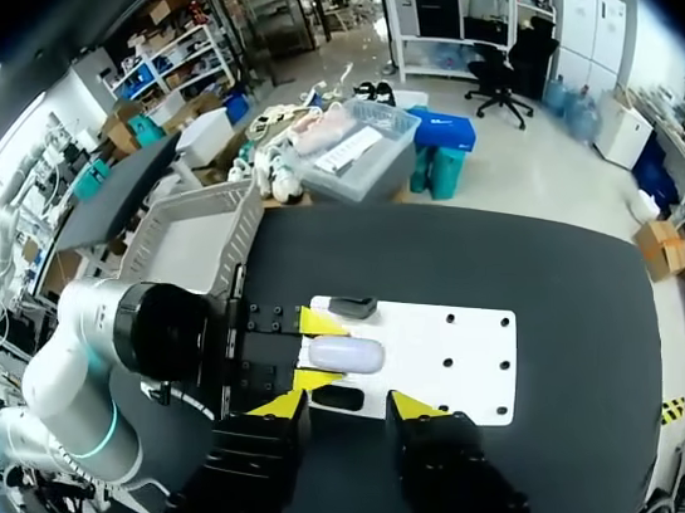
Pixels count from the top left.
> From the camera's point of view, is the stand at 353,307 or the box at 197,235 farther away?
box
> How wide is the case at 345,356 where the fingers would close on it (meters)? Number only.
0.022
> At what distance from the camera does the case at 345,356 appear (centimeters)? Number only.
15.8
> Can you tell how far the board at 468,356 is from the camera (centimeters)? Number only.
31.5
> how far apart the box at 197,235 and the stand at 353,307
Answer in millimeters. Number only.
425
